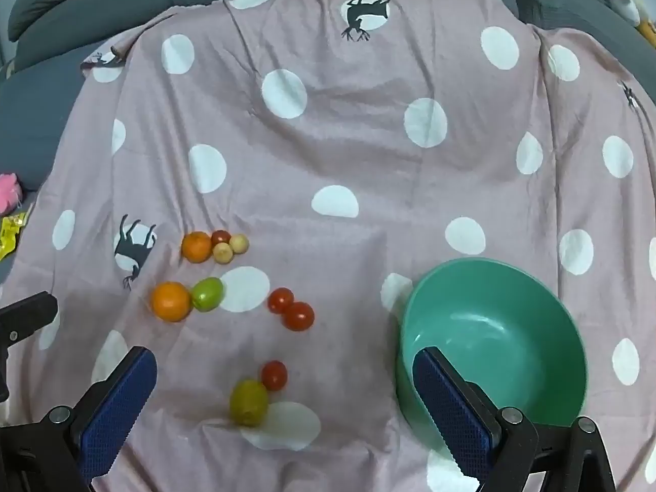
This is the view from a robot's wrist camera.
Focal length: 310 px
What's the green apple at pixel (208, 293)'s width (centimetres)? 4.1
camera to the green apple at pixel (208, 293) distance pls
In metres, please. 0.342
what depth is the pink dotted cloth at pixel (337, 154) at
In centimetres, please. 42.0
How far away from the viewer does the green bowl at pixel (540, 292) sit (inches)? 9.8
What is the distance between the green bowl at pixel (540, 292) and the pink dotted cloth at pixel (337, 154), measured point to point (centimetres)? 31.8
